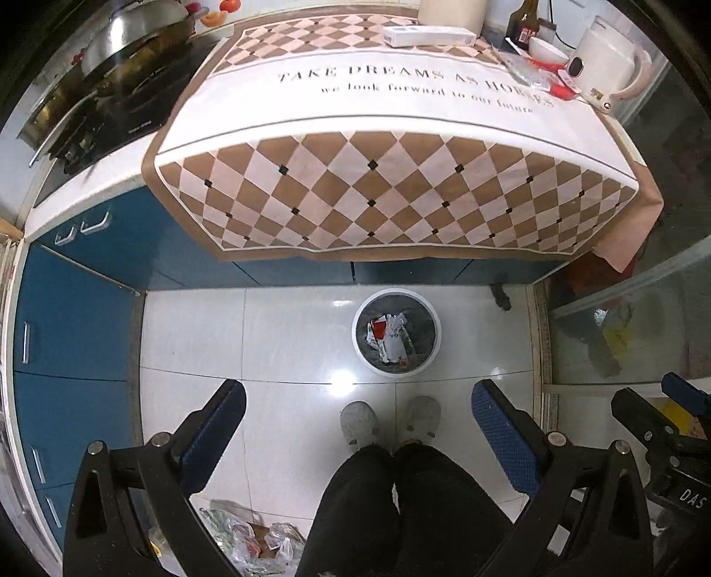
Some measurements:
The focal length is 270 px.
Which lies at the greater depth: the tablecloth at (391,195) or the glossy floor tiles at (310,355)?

the glossy floor tiles

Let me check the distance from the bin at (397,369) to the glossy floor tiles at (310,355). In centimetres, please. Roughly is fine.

~36 cm

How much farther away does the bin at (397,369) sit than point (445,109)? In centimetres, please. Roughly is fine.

~49 cm

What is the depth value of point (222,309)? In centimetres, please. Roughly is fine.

~103 cm

